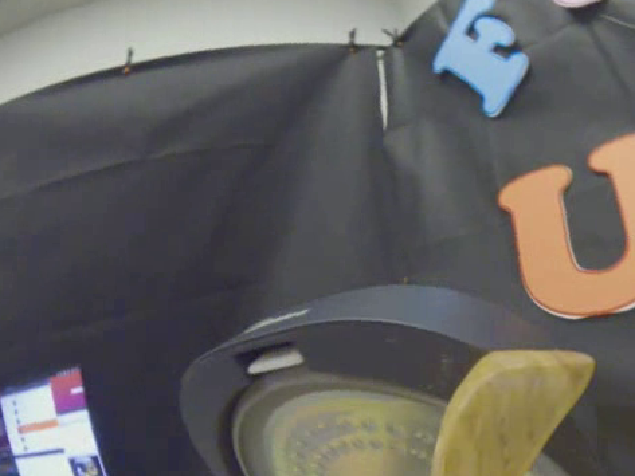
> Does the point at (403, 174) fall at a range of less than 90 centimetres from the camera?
no
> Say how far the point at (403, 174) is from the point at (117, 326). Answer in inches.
I'd say 31.5 inches.
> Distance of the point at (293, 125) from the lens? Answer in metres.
The camera is 1.163 metres from the point at (293, 125).
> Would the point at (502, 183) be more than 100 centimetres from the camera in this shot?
no
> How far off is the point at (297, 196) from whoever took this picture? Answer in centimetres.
It's roughly 110.8 centimetres from the lens.
